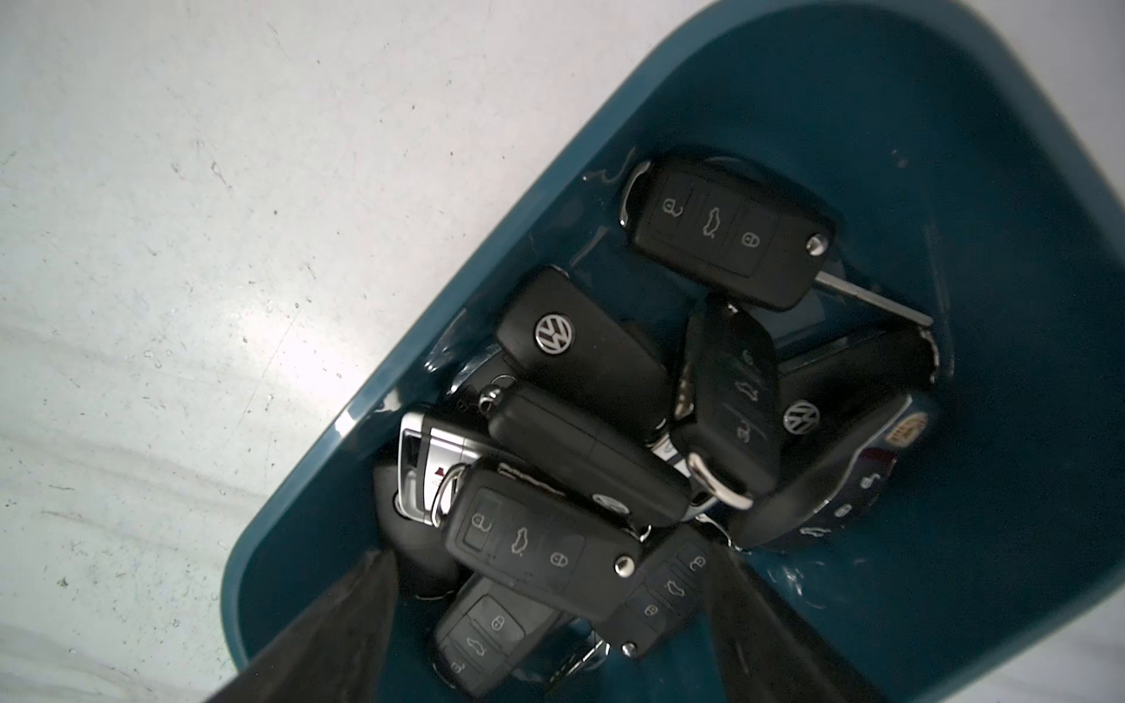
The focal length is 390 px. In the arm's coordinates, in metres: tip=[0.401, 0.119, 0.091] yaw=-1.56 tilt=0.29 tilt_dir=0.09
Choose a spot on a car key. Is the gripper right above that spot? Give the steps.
Car key: pixel (543, 543)
Where the gripper would land: (551, 514)
Error right in the picture ≈ -0.003 m
Error up in the picture ≈ -0.009 m
Picture right, in the arm's axes = (cos(yaw), sin(yaw)) = (cos(-1.56), sin(-1.56)) = (0.011, -1.000)
Picture up, in the arm's axes = (-sin(yaw), cos(yaw)) = (1.000, 0.011)
Move = error right * picture right + error up * picture up = -0.003 * (0.011, -1.000) + (-0.009) * (1.000, 0.011) = (-0.009, 0.003) m
Goal = tip + move = (0.401, 0.119) + (-0.009, 0.003) = (0.392, 0.122) m
Distance to move = sqrt((-0.009)^2 + 0.003^2) = 0.009 m
Lined up (within 0.02 m)? 0.009 < 0.02, so yes
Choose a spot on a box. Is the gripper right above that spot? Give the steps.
Box: pixel (974, 183)
Where the gripper would land: (551, 514)
Error right in the picture ≈ 0.100 m
Error up in the picture ≈ 0.087 m
Picture right, in the arm's axes = (cos(yaw), sin(yaw)) = (cos(-1.56), sin(-1.56)) = (0.011, -1.000)
Picture up, in the arm's axes = (-sin(yaw), cos(yaw)) = (1.000, 0.011)
Move = error right * picture right + error up * picture up = 0.100 * (0.011, -1.000) + 0.087 * (1.000, 0.011) = (0.088, -0.099) m
Goal = tip + move = (0.401, 0.119) + (0.088, -0.099) = (0.489, 0.020) m
Distance to move = sqrt(0.088^2 + (-0.099)^2) = 0.132 m
Lined up (within 0.02 m)? 0.132 >= 0.02, so no
